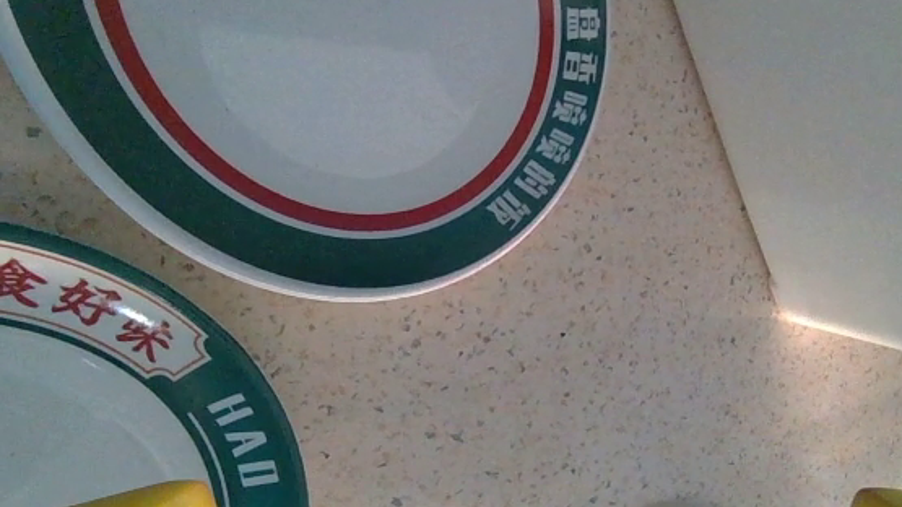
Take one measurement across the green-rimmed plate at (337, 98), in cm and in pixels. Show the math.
Actual size ≈ 16.7 cm
Edge pixels: (30, 99), (598, 99)
Apparent size = 598 − 30 = 568 px
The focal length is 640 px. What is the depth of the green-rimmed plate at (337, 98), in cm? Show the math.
Depth = focal length × actual size / apparent size = 640 × 16.7 / 568 = 18.8 cm
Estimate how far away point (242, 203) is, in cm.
17.7
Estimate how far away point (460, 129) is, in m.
0.217
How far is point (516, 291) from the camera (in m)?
0.244
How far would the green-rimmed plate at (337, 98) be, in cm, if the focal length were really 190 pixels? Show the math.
Depth = focal length × actual size / apparent size = 190 × 16.7 / 568 = 5.6 cm
